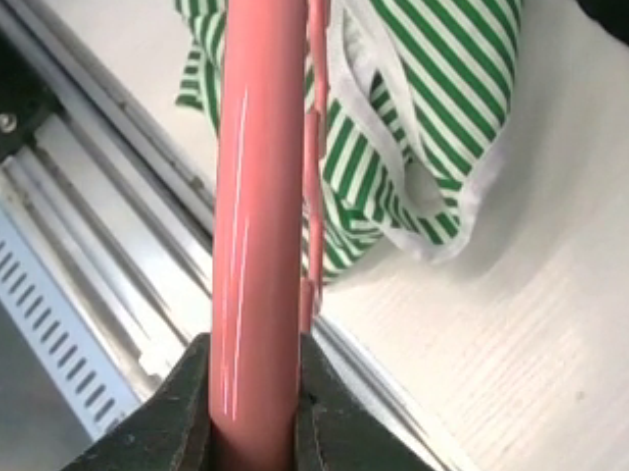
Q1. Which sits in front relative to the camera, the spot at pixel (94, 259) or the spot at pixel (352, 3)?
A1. the spot at pixel (352, 3)

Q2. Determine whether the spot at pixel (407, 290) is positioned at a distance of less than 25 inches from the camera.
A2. yes

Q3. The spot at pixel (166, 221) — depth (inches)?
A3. 19.0 inches

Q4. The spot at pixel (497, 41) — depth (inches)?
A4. 14.3 inches

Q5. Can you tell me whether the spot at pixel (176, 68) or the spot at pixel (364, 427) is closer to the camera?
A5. the spot at pixel (364, 427)

